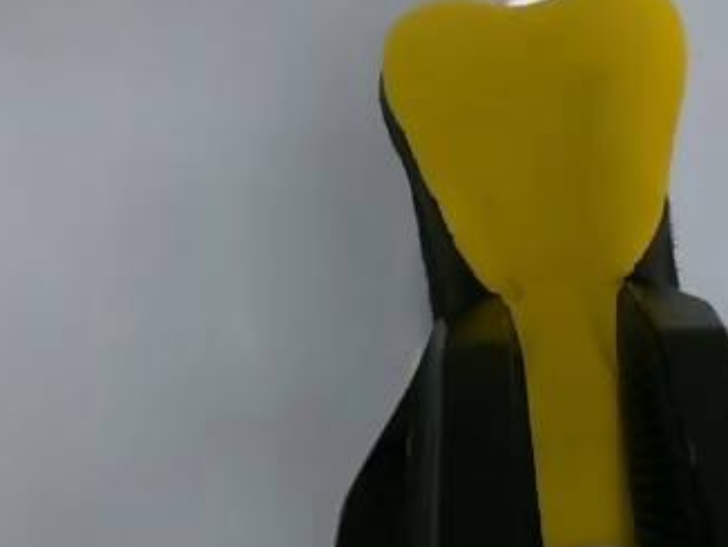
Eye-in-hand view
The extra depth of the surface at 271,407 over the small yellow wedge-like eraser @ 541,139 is 65 millimetres.
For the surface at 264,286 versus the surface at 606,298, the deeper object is the surface at 264,286.
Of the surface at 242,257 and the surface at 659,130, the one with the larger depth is the surface at 242,257.
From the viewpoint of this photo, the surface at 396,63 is 108 millimetres away.
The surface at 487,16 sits 106 millimetres from the camera.
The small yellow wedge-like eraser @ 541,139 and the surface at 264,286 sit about 81 millimetres from each other.
